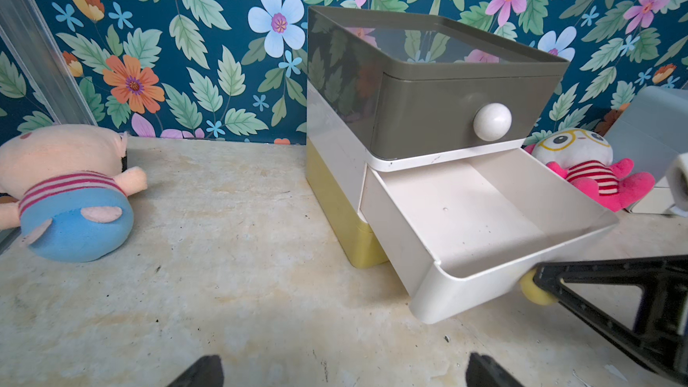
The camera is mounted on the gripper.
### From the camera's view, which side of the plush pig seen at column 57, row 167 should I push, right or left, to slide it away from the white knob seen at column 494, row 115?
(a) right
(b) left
(a) right

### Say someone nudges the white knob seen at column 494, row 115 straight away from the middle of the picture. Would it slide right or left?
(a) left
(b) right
(b) right

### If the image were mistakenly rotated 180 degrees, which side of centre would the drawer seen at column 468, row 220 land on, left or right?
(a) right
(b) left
(b) left

